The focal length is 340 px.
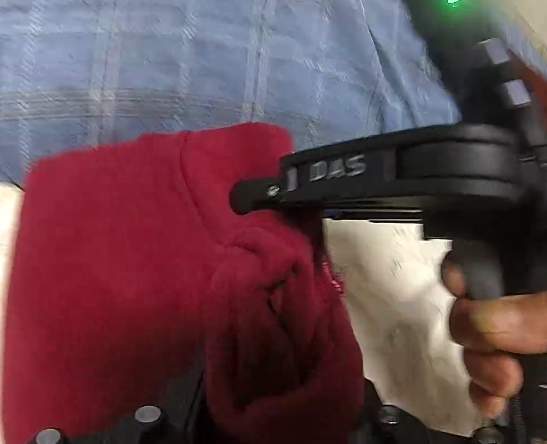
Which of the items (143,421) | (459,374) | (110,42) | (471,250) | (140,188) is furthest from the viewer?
(110,42)

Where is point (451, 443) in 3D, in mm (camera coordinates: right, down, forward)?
(46, 54, 64)

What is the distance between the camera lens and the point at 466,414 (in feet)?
0.62

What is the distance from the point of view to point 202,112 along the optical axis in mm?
326

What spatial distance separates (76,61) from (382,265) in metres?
0.34

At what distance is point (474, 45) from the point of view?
0.09 m

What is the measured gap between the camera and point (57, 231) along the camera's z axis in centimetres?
14.8

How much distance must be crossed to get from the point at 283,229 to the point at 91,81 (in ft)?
0.81

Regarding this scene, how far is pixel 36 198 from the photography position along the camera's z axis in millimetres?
163

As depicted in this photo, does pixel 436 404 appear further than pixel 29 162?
No

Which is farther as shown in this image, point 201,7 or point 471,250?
point 201,7

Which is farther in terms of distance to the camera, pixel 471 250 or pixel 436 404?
pixel 436 404

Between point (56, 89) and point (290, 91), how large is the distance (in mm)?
240

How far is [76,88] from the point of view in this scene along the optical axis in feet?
0.85

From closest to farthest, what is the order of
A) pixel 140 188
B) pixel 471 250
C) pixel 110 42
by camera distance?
1. pixel 471 250
2. pixel 140 188
3. pixel 110 42

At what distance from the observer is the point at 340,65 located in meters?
0.37

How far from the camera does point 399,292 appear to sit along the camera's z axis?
273 mm

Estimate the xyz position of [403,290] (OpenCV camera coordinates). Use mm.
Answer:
(113, 58, 278)

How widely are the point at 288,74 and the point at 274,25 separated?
0.06m

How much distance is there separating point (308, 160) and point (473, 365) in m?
0.10

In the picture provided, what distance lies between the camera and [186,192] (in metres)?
0.17

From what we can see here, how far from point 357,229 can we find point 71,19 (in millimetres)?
346

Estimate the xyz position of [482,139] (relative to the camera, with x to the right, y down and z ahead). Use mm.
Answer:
(52, -22, 72)
